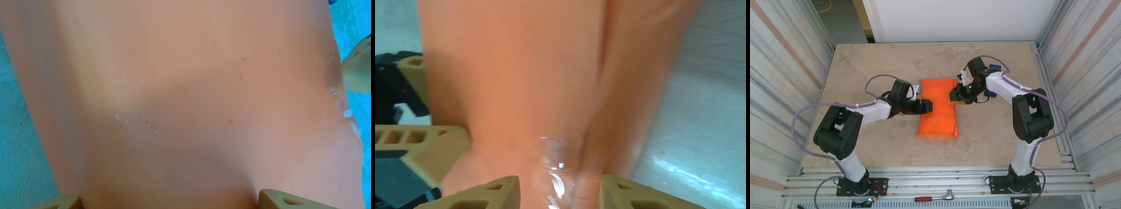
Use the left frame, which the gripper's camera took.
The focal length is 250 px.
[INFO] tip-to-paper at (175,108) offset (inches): right 0.1, up 1.6 and back 0.1
